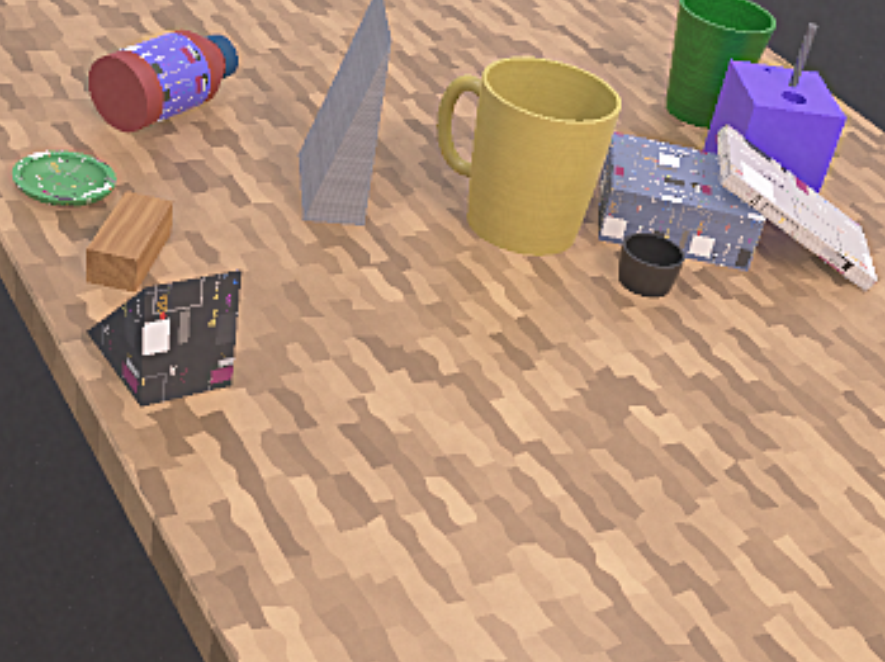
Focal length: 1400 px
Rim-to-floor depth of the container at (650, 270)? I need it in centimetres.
2.1cm

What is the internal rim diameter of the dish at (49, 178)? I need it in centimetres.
4.9cm

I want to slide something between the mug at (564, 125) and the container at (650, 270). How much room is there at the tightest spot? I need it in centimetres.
3.3cm

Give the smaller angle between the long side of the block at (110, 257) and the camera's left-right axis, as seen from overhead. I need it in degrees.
82°

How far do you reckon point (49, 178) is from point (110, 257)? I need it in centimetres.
11.7cm

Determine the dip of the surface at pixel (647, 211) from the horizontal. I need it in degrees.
89°

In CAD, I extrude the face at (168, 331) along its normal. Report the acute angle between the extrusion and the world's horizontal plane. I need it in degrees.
0°

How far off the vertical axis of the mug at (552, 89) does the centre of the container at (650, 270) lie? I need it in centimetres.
9.3cm

